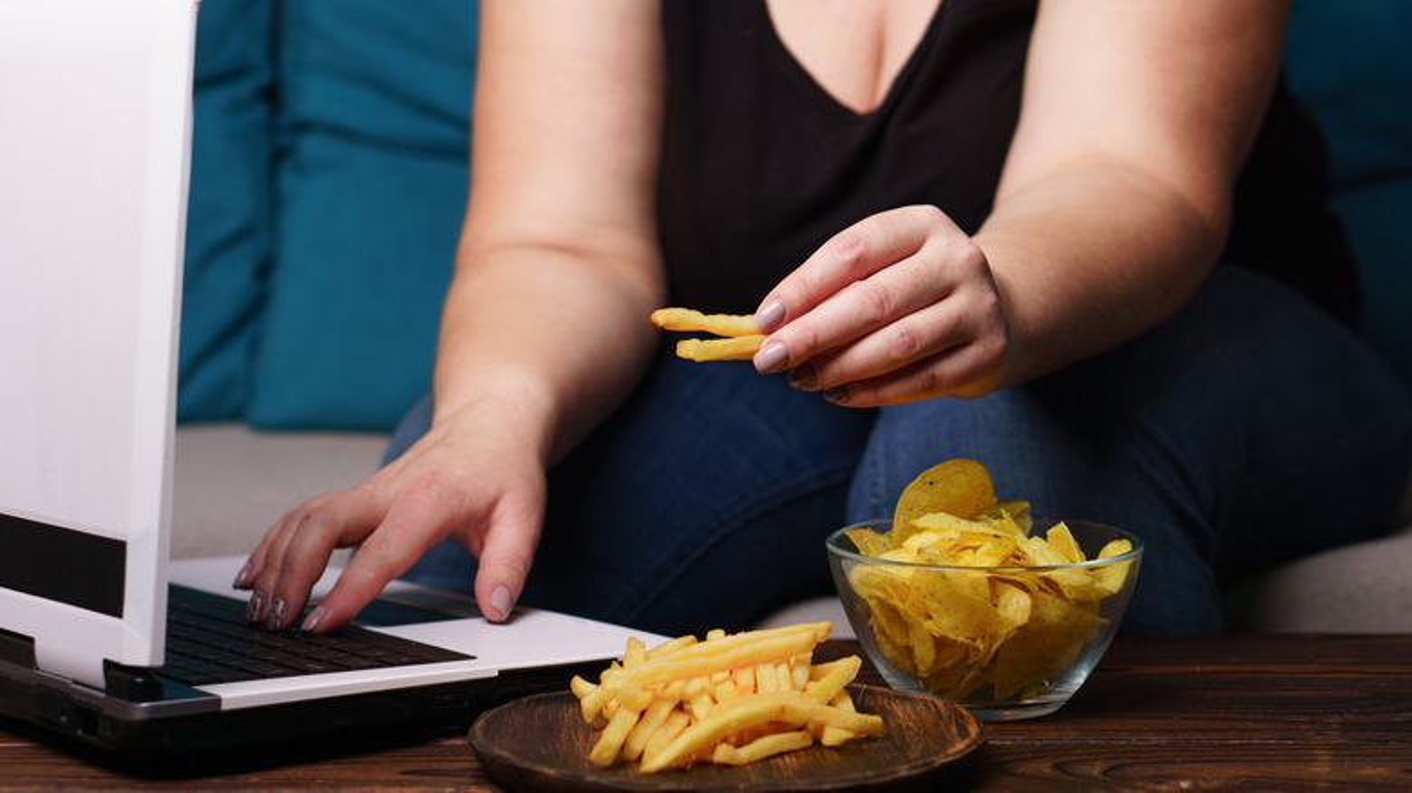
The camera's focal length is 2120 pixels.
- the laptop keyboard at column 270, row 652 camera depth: 94cm.
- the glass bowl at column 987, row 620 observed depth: 88cm.
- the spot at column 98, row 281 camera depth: 82cm.
